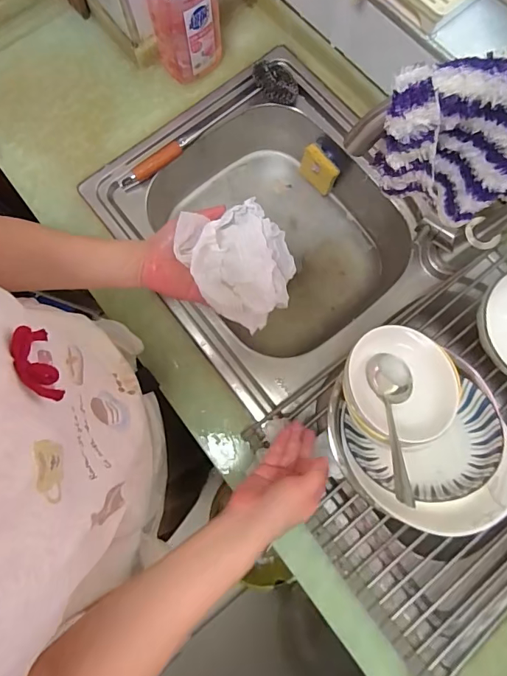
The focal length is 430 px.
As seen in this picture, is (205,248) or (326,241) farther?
(326,241)

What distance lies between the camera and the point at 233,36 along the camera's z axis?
0.674m

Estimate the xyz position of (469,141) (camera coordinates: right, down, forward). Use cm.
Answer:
(17.0, -16.1, 32.7)

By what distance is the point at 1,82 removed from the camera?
67.3 cm

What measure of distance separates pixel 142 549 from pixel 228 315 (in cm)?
27.8

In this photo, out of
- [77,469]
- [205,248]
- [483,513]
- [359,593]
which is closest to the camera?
[77,469]

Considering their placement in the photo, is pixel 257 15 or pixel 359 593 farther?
pixel 257 15

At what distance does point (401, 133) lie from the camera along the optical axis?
0.979ft

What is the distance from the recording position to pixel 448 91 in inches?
10.86

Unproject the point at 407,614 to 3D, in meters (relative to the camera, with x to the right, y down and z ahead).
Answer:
(0.179, 0.311, 0.596)

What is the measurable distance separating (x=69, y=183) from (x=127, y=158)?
0.101 meters

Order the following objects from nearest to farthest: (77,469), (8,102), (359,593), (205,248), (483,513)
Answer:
1. (77,469)
2. (205,248)
3. (483,513)
4. (359,593)
5. (8,102)

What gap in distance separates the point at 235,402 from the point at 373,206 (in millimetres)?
446

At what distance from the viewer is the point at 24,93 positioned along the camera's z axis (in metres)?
0.669

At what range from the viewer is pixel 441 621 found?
0.600m

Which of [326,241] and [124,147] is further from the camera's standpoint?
[326,241]

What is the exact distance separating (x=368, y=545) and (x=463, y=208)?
432 mm

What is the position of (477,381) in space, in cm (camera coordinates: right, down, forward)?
(26.3, 3.9, 54.4)

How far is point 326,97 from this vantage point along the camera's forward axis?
67.2 cm

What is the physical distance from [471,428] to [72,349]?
0.449 m

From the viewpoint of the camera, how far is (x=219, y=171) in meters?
0.808

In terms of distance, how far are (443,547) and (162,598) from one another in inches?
14.70

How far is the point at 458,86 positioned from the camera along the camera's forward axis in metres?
0.272
